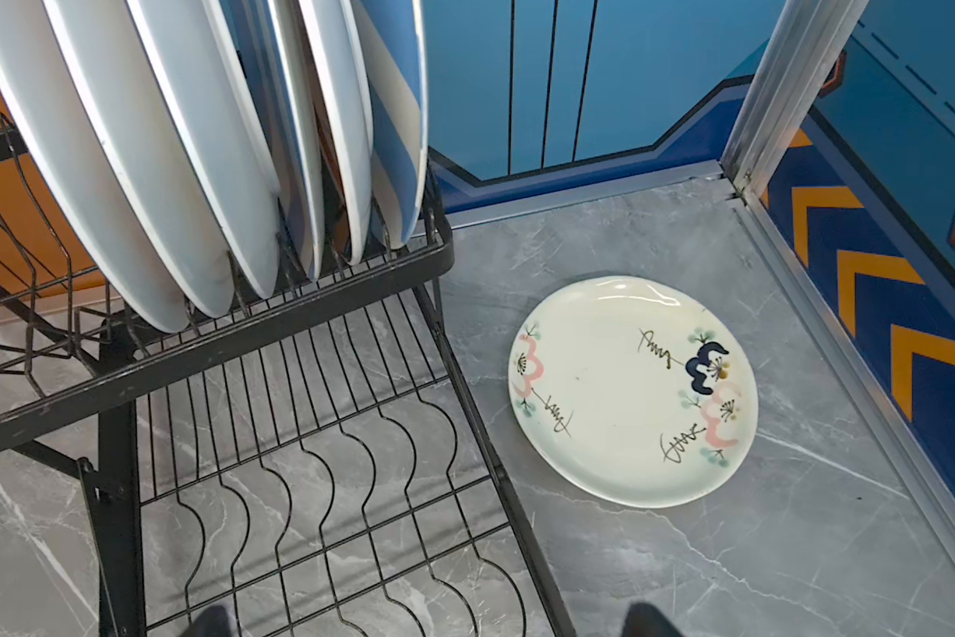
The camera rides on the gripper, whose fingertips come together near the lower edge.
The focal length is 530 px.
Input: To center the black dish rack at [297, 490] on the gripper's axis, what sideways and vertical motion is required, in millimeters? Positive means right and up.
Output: [-106, -224]
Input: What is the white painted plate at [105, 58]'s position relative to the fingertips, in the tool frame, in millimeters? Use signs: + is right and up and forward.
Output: [-94, 85, 115]
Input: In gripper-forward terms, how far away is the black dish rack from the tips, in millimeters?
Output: 279
